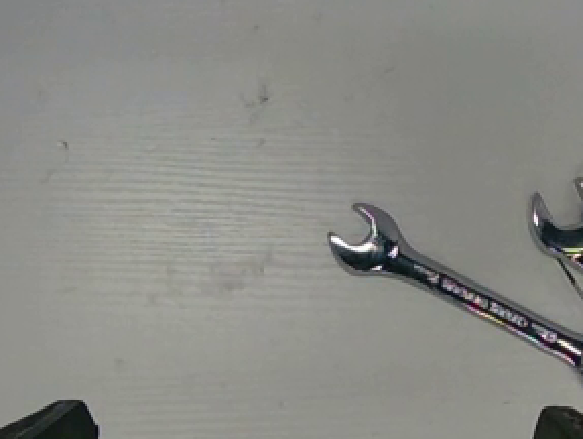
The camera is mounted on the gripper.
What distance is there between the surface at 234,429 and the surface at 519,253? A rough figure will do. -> 6 in
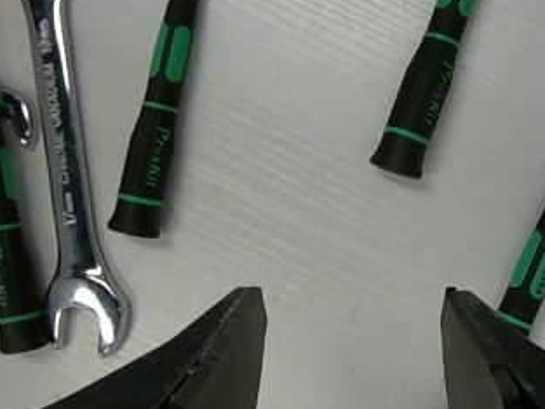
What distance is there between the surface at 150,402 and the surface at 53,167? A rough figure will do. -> 8 in
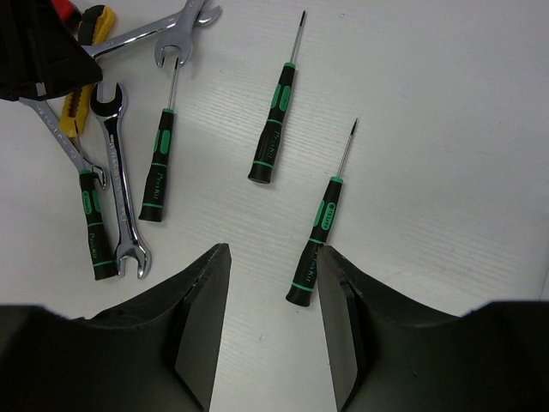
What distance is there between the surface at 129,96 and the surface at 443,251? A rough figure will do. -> 11 in
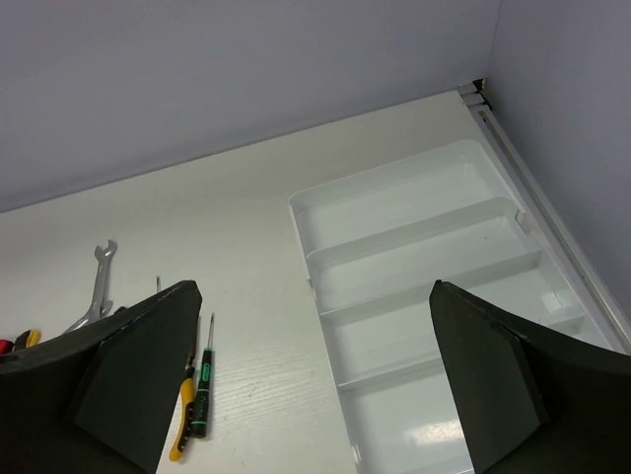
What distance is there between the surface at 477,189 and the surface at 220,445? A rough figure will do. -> 17 in
